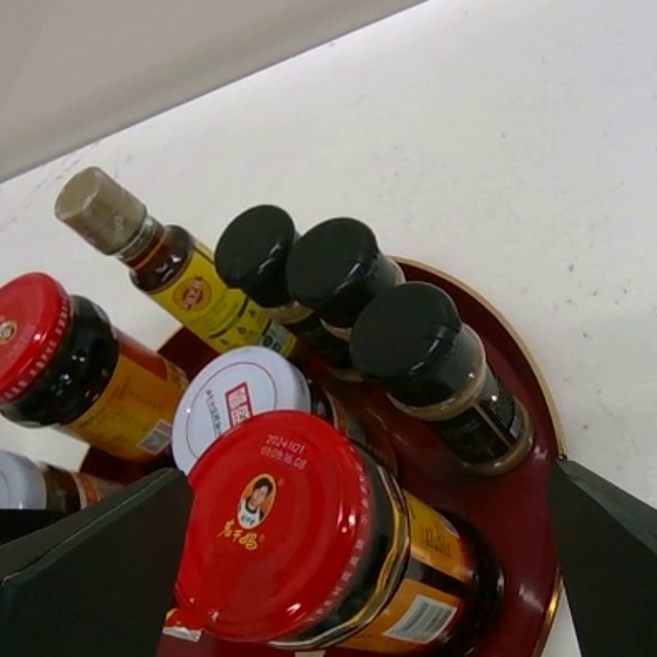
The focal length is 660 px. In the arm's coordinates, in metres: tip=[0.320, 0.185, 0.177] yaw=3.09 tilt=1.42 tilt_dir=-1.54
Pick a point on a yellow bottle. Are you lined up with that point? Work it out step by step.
Yellow bottle: at (187, 276)
Going straight down, the gripper lands at: (546, 604)
Offset right in the picture ~ -0.125 m
Offset up in the picture ~ 0.144 m
Picture right, in the arm's axes = (cos(yaw), sin(yaw)) = (cos(3.09), sin(3.09)) = (-0.999, 0.052)
Picture up, in the arm's axes = (-sin(yaw), cos(yaw)) = (-0.052, -0.999)
Move = offset right * picture right + offset up * picture up = -0.125 * (-0.999, 0.052) + 0.144 * (-0.052, -0.999) = (0.117, -0.150) m
Goal = tip + move = (0.320, 0.185) + (0.117, -0.150) = (0.437, 0.035) m
Distance to move = sqrt(0.117**2 + (-0.150)**2) = 0.190 m
Lined up (within 0.02 m)? 0.190 >= 0.02, so no
